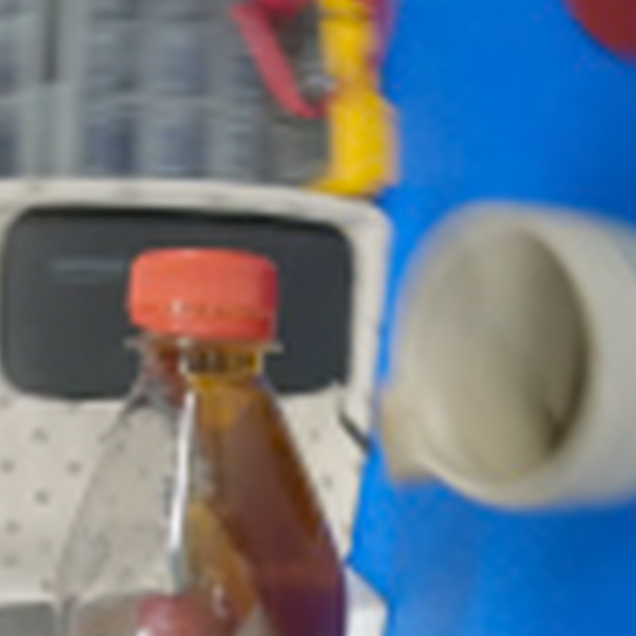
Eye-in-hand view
For this image, determine the depth of point (515, 459).
Options: 170 millimeters | 92 millimeters | 577 millimeters | 313 millimeters
Answer:
170 millimeters
Work out which of the white cup located at (563, 356) and point (570, 79) is closer to the camera.
Options: point (570, 79) | the white cup located at (563, 356)
Answer:
the white cup located at (563, 356)
Next, the distance between point (438, 51) and point (314, 376).
Options: 214 millimeters | 949 millimeters | 451 millimeters | 102 millimeters
Answer:
214 millimeters
In this picture, how far from the camera is point (127, 266)?
Options: 308 millimeters | 528 millimeters
Answer:
308 millimeters
How far away from the viewer does point (3, 349) sit?
Options: 289 millimeters | 144 millimeters | 71 millimeters | 35 millimeters
Answer:
289 millimeters
Please report the distance between the lens and point (100, 38).
Options: 739 millimeters | 368 millimeters
Answer:
368 millimeters
